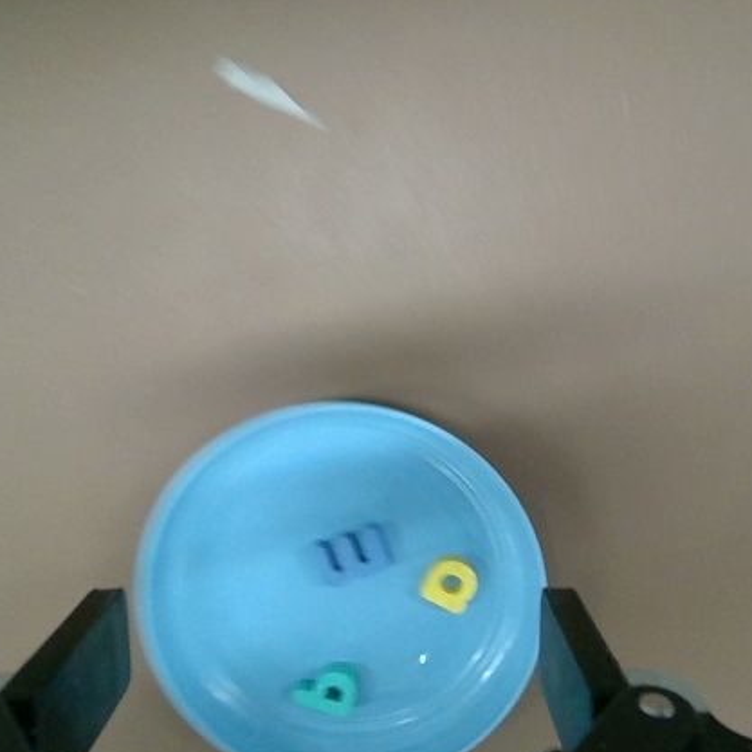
<question>how far sideways is the blue plate at [222, 513] from the tool tip
Report lengths in cm. Roughly is fine.</question>
<answer>7 cm left</answer>
<question>What distance along the pointing axis separates the jaws from the blue plate at [222, 513] in cm? Roughly is fine.</question>
<answer>18 cm</answer>
